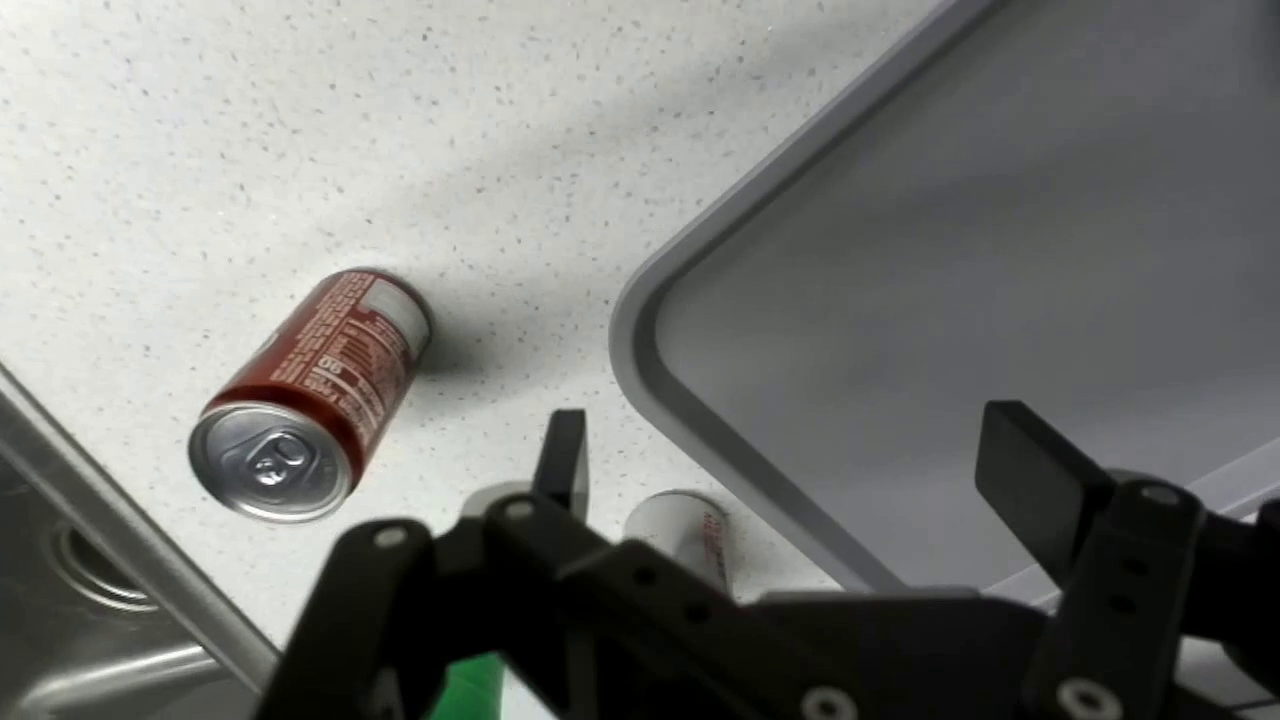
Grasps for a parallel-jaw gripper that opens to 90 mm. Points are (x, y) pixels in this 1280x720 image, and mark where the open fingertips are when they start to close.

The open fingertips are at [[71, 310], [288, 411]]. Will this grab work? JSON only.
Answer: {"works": false, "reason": "finger_hits_object"}

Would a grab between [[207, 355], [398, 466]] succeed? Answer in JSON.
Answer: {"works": true}

